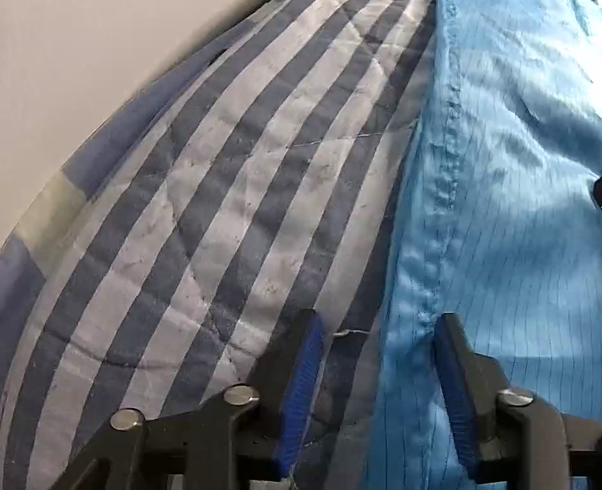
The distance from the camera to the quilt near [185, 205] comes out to 5.1 inches.
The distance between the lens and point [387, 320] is 4.7 inches.
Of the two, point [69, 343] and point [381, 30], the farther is point [381, 30].
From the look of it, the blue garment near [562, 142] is 7.0 inches from the camera.
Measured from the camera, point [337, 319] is 4.9 inches away.
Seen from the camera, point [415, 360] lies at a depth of 4.6 inches.
